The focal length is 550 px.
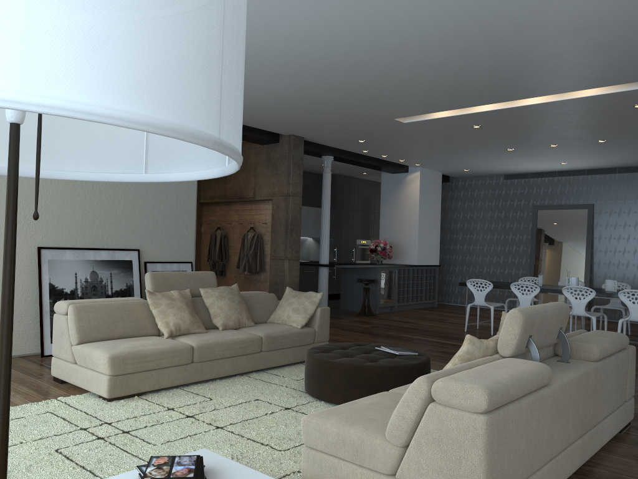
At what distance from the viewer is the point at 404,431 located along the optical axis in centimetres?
241

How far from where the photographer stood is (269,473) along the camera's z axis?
9.66ft

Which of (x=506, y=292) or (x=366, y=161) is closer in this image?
(x=366, y=161)

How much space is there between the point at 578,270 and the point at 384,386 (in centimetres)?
837

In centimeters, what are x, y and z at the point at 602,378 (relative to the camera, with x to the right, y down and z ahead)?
(175, 85, 341)

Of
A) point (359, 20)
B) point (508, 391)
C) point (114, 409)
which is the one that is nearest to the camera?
point (508, 391)

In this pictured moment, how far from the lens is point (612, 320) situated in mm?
10774

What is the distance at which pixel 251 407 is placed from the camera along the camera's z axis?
13.6ft

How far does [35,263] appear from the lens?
5.82 m

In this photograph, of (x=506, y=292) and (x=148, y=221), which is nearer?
(x=148, y=221)

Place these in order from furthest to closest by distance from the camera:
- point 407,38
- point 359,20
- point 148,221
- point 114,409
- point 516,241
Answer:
point 516,241 > point 148,221 > point 407,38 > point 359,20 > point 114,409

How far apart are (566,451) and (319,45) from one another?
3.65m

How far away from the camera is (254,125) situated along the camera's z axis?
8158 mm

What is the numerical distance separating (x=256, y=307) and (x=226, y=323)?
611mm

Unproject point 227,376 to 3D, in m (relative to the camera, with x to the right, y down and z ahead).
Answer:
(-0.84, 1.26, 5.10)

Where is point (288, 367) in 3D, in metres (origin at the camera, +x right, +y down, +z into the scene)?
(-0.30, 1.28, 5.57)

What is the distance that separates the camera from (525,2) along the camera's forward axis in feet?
12.7

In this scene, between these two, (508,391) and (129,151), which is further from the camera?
(508,391)

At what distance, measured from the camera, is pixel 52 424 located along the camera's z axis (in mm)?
3592

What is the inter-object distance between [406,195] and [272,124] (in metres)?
4.62

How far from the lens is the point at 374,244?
1110cm

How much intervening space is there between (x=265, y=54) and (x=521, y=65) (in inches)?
94.0

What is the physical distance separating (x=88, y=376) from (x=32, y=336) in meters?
1.93
